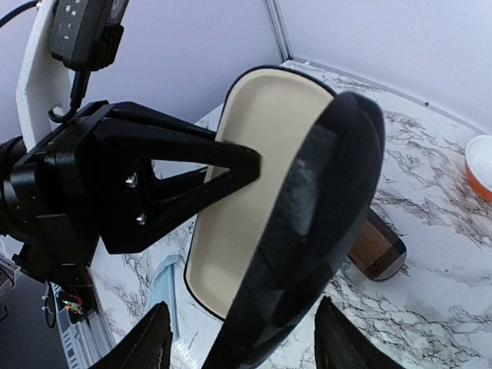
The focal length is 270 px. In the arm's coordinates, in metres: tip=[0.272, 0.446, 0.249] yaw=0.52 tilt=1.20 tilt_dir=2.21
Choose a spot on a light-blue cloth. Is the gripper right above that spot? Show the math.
Light-blue cloth: at (161, 291)
Where the gripper would land: (303, 353)
Offset right in the picture ≈ -0.200 m
Offset up in the picture ≈ 0.101 m
Picture right, in the arm's axes = (cos(yaw), sin(yaw)) = (cos(0.52), sin(0.52)) = (0.868, 0.497)
Picture up, in the arm's axes = (-sin(yaw), cos(yaw)) = (-0.497, 0.868)
Move = offset right × picture right + offset up × picture up = -0.200 × (0.868, 0.497) + 0.101 × (-0.497, 0.868) = (-0.224, -0.012) m
Goal = tip + move = (0.272, 0.446) + (-0.224, -0.012) = (0.048, 0.434) m
Length of the move = √((-0.224)² + (-0.012)²) = 0.224 m
Lined up (within 0.02 m)? 0.224 ≥ 0.02, so no
